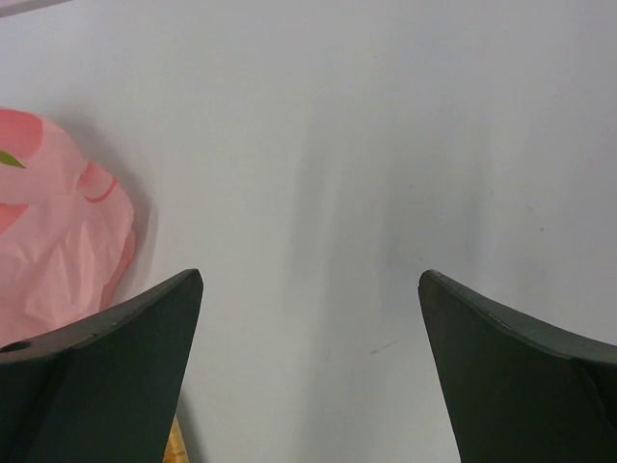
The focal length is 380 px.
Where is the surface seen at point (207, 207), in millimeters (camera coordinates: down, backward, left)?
(-27, -381, 106)

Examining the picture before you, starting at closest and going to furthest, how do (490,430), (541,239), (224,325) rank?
(490,430)
(541,239)
(224,325)

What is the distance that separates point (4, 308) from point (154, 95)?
265 millimetres

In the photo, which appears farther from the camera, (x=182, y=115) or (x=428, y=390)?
(x=182, y=115)

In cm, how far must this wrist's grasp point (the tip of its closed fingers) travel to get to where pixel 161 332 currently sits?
5.9

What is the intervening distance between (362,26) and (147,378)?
0.350m

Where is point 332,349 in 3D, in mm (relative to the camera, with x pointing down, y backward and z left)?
(95, -311, -16)

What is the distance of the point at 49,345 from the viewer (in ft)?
0.250

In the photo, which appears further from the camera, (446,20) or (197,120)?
(197,120)

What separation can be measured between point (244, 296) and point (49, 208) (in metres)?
0.193

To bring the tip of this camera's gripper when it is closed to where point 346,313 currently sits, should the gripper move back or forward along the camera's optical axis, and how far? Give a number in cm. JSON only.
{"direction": "forward", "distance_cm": 16.1}

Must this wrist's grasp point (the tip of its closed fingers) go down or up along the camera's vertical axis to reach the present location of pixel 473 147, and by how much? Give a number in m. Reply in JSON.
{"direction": "up", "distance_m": 0.085}

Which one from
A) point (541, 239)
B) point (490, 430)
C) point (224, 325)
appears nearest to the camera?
point (490, 430)

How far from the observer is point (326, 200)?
333mm

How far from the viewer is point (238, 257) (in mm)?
358

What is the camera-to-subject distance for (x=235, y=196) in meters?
0.370

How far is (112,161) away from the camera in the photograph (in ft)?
1.460

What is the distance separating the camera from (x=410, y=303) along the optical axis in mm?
293

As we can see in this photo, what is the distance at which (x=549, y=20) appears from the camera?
0.288 m

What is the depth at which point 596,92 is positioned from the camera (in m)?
0.269

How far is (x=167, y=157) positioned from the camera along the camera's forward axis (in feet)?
1.350

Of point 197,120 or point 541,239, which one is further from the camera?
point 197,120

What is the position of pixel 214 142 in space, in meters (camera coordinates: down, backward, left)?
(-0.095, -0.390, 0.102)

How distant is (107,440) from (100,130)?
18.46 inches

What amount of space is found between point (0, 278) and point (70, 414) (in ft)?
1.053

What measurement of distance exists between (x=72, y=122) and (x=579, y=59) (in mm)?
552

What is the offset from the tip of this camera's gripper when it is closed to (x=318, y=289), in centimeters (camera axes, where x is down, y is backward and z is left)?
(3.1, -17.3, -0.6)
